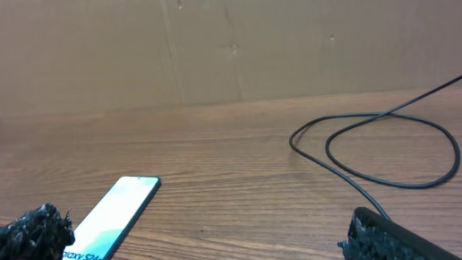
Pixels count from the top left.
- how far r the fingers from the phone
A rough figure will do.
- Approximately 315 mm.
